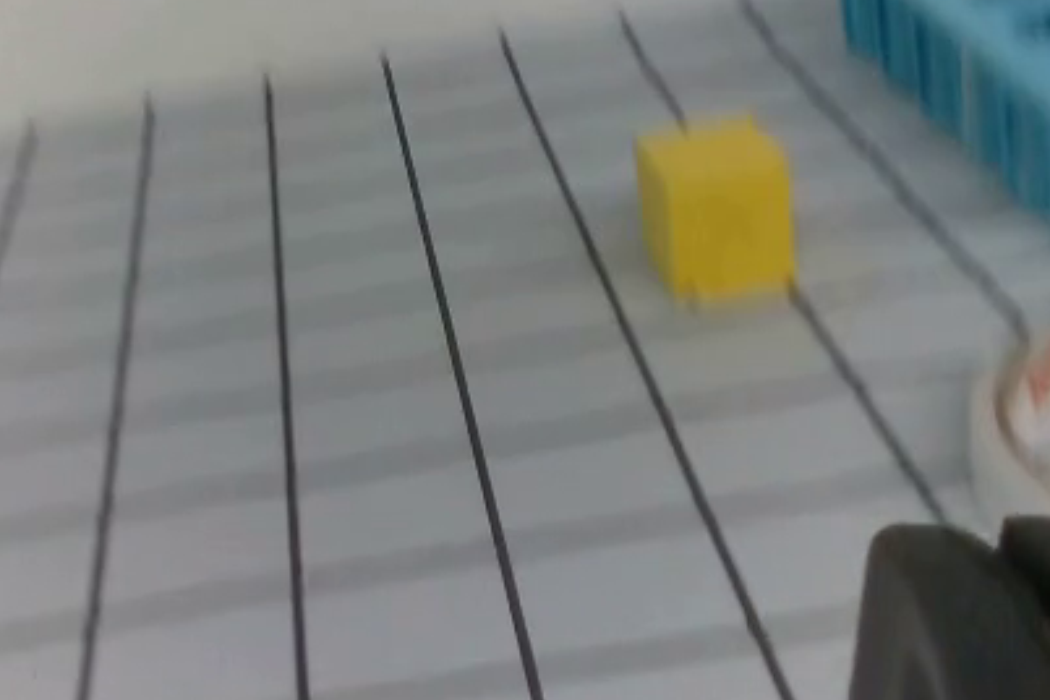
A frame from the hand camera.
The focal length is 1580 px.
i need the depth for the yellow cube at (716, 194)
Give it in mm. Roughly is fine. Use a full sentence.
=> The camera is separated from the yellow cube at (716, 194) by 472 millimeters.
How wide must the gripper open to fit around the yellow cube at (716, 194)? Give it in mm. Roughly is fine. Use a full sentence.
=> To grasp the yellow cube at (716, 194), the gripper must open about 44 millimeters.
